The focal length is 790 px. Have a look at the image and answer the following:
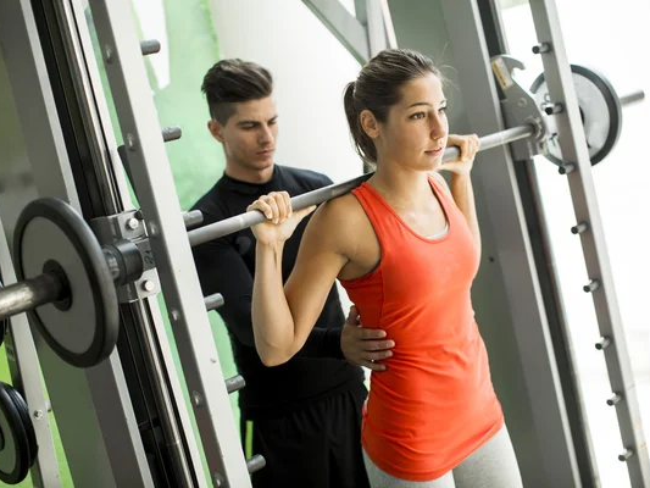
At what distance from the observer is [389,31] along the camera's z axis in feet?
8.27

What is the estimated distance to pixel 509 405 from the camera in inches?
82.4

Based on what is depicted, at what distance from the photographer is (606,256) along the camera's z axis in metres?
1.90

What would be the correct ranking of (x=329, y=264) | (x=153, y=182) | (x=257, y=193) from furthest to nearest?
(x=257, y=193)
(x=329, y=264)
(x=153, y=182)

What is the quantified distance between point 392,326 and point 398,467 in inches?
9.8

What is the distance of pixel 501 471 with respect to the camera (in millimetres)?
1460

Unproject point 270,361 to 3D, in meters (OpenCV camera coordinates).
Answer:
(-0.09, 0.20, 1.35)

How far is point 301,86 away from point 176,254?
180 centimetres

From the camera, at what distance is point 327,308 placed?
1.78m

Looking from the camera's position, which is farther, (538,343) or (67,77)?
(538,343)

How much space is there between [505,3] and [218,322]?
138cm

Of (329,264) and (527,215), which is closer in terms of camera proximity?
(329,264)

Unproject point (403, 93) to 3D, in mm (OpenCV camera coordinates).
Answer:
(137, -264, 1387)

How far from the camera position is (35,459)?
1.55 m

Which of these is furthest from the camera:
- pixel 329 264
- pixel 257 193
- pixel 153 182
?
pixel 257 193

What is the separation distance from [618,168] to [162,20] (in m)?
1.71

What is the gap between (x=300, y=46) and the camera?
9.16ft

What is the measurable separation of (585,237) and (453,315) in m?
0.63

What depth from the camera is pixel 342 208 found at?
138 cm

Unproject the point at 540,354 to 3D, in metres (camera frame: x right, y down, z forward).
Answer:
(0.54, 0.28, 1.97)

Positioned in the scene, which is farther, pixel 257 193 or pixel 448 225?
pixel 257 193

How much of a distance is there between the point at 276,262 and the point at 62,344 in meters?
0.36

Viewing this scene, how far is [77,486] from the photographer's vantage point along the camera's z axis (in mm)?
1321
